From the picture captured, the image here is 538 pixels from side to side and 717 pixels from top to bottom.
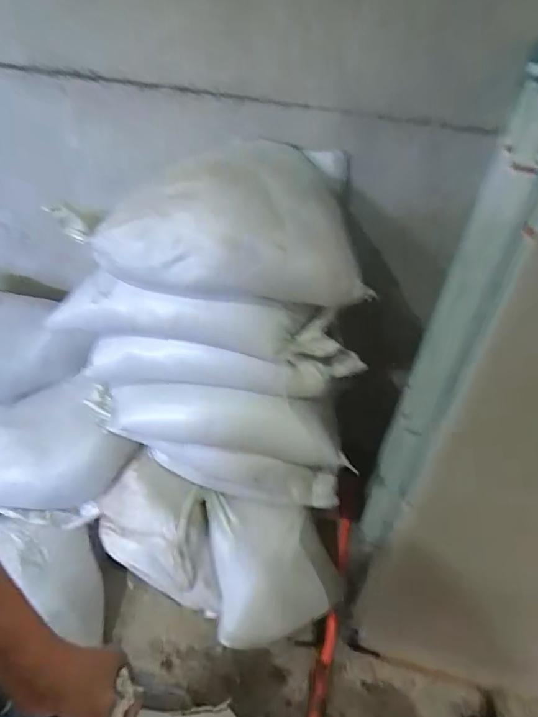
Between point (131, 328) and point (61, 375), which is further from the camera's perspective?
point (61, 375)

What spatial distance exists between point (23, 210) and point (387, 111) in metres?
0.796

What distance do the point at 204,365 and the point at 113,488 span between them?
38.9 centimetres

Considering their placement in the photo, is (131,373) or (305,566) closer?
(131,373)

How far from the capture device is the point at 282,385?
944 millimetres

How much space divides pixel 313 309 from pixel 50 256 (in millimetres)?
717

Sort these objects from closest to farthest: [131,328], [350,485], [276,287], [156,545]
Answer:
1. [276,287]
2. [131,328]
3. [156,545]
4. [350,485]

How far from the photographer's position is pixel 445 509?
2.496ft

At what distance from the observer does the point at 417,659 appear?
1.160 metres

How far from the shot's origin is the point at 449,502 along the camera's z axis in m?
0.757

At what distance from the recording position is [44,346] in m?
1.152

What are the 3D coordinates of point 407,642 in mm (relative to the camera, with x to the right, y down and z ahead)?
(335, 685, 1172)

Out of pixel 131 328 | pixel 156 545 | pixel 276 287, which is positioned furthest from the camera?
pixel 156 545

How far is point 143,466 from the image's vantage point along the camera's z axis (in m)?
1.102

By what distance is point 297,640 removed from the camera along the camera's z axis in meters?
1.193

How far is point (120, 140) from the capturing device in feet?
2.970

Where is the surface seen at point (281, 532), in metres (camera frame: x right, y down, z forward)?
(0.031, 0.427, 1.189)

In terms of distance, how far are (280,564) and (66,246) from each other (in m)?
0.920

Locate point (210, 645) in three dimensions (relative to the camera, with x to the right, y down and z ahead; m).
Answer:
(-0.144, 0.713, 1.203)

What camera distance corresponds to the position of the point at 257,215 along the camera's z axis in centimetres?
72.5

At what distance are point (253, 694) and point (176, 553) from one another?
393mm

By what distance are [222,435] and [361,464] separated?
0.446m

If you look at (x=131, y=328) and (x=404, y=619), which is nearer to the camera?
(x=131, y=328)
